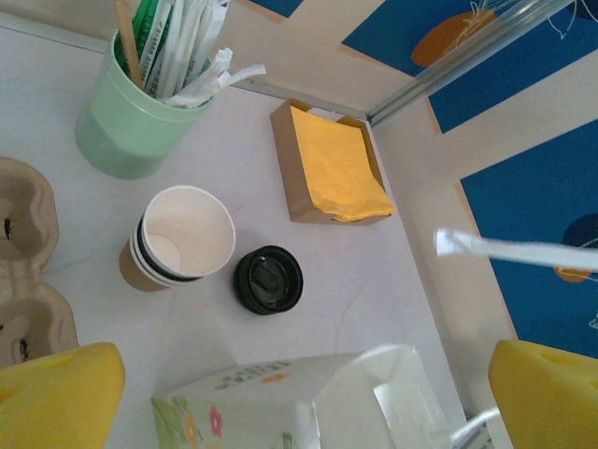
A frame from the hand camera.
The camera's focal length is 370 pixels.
1. is the black lid thinner than 20cm across
Return a boolean.
true
2. Which is nearer to the camera, would you say: the shallow cardboard box at pixel (x=302, y=210) or the black lid?
the black lid
